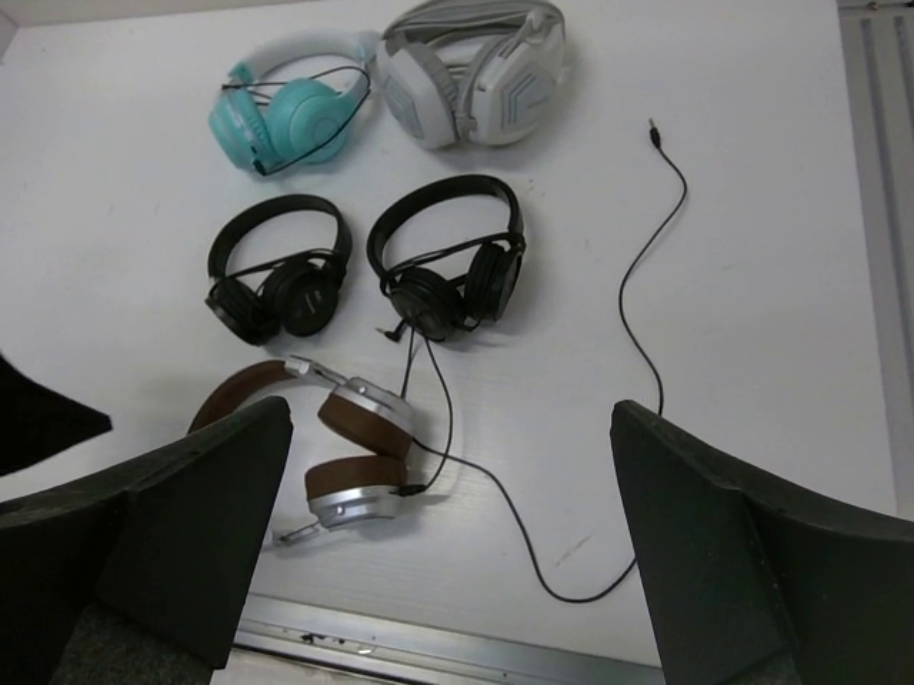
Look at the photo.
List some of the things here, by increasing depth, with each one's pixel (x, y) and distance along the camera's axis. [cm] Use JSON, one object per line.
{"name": "brown and silver headphones", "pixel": [349, 490], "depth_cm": 41.8}
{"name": "black headphones", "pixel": [427, 303], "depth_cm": 46.6}
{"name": "white and gray headphones", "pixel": [483, 72], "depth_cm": 49.5}
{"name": "black headphones", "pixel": [300, 294], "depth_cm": 49.9}
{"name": "turquoise headphones", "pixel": [306, 122], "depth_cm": 56.0}

